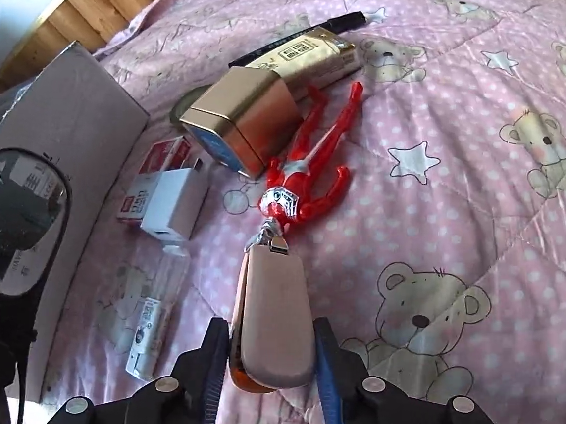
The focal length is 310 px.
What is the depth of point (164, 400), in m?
0.070
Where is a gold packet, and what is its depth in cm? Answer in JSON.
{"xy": [310, 56], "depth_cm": 17.7}
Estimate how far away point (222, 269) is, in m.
0.163
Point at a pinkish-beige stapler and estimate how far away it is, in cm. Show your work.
Position in the image: (275, 310)
Opposite edges: (234, 307), (309, 307)
Span in the image = 309 − 234 = 75 px
Real span ≈ 2.9 cm
Depth = focal length × real span / span in the image = 310 × 2.9 / 75 = 12.0 cm
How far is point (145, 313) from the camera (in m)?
0.164
